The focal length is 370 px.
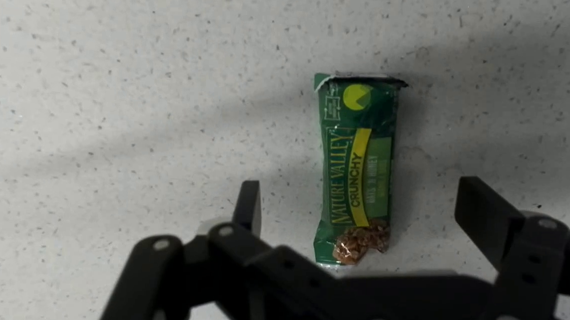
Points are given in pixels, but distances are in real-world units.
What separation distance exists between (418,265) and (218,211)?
0.487 ft

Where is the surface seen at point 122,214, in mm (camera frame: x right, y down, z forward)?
(-112, 38, 255)

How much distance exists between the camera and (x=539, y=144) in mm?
222

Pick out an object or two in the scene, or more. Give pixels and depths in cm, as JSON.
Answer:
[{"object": "sachet", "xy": [359, 160], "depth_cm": 21.0}, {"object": "faint stain", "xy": [415, 152], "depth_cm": 22.7}]

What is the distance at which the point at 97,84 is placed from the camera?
21.8 cm

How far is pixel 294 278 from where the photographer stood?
89 mm

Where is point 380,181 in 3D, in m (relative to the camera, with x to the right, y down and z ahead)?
(0.056, 0.013, 0.216)

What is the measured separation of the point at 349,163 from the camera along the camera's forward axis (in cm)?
21.1

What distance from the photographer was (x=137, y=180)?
24.4 centimetres

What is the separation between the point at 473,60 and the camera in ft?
0.667

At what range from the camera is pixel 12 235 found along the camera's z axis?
267 millimetres

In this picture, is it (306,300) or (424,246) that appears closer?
(306,300)

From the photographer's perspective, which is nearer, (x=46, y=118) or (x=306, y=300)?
(x=306, y=300)

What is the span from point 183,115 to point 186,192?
0.177 ft

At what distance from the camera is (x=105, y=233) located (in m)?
0.262

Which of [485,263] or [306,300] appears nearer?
[306,300]

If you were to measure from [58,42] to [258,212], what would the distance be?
0.522 ft

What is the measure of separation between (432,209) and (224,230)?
0.570 feet
